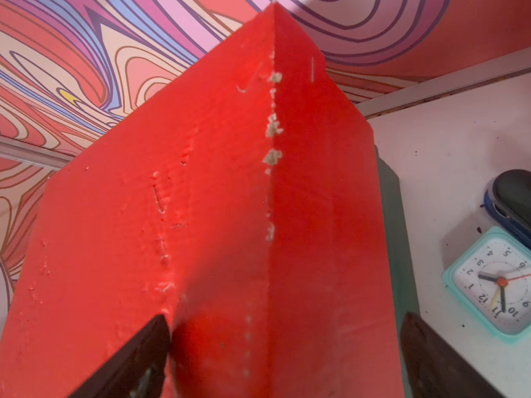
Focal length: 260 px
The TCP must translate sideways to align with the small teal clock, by 16 cm right.
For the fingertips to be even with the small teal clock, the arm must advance 8 cm.
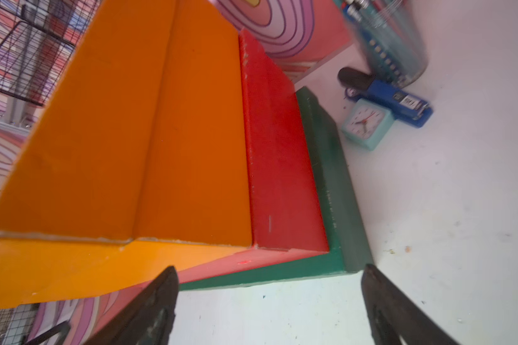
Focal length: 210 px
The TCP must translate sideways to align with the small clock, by 16 cm right.
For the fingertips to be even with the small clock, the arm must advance 27 cm.
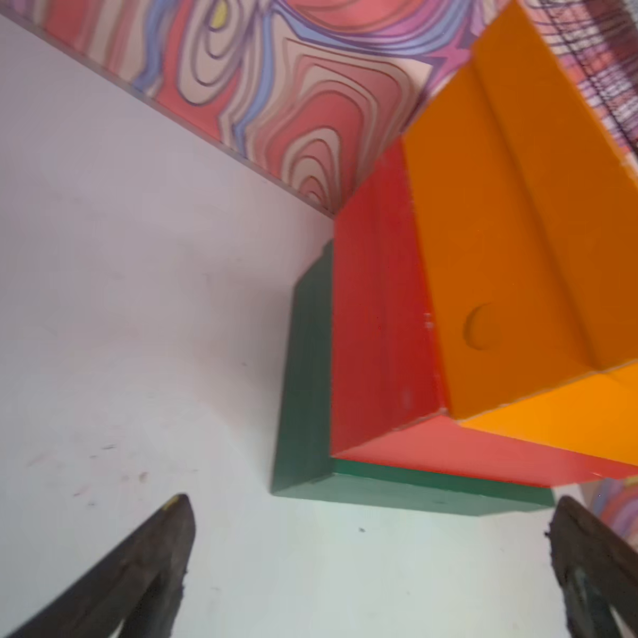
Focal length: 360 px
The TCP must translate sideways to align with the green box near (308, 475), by 5 cm left.
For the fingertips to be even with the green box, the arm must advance 15 cm.
